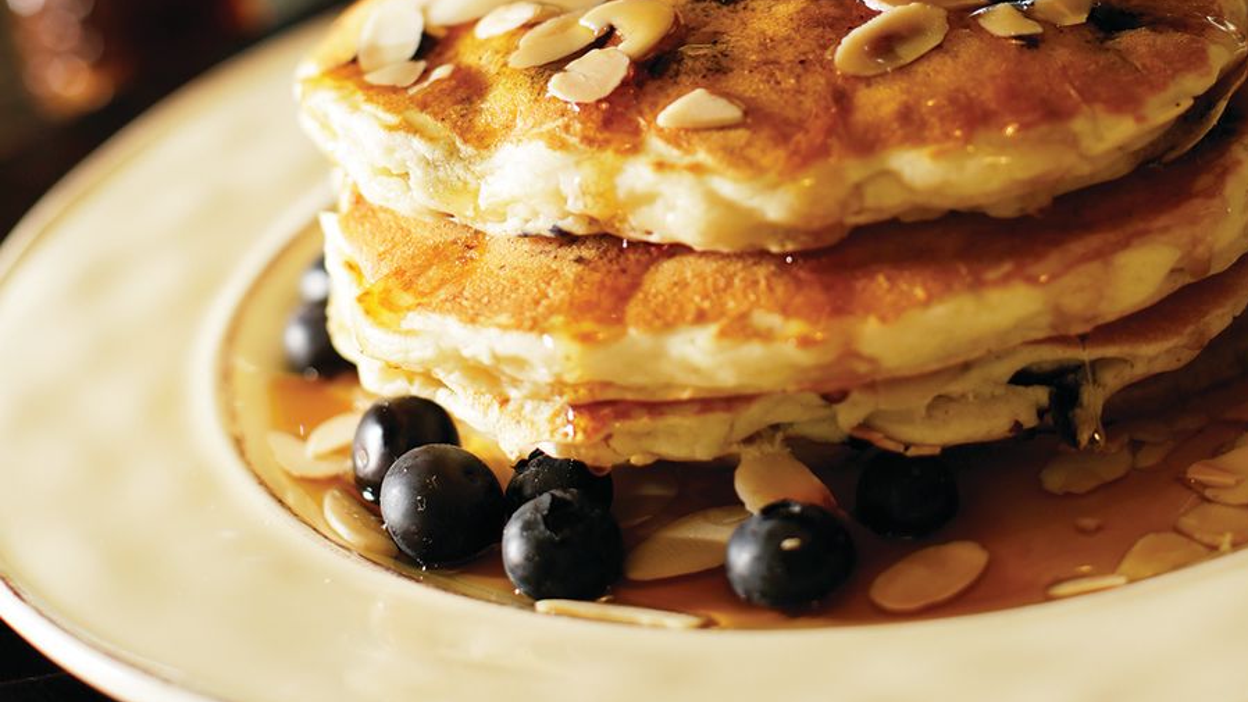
What's the camera depth reading for the pancake at (851, 282) (cm)? Just the number.

37

How far from pixel (467, 430) is the pancake at (851, 282) (cm)? Just the number.

6

what's the real distance pixel (516, 428) to the top pancake at (799, 84)
(in cm) Just the number.

5

How far from the camera would you say the top pancake at (799, 84) is (cm)? Just the number.

38

Estimate how far from the lens pixel (382, 623) is. (in cm) Just the number.

36

What's the range from the camera to pixel (467, 430) (cm)? Just the number.

40

how far away is pixel (591, 116) from the camera in this shot
(in cm) Just the number.

38

From where this photo was taken, how far away is pixel (516, 428) (cm)? Just the number.

38

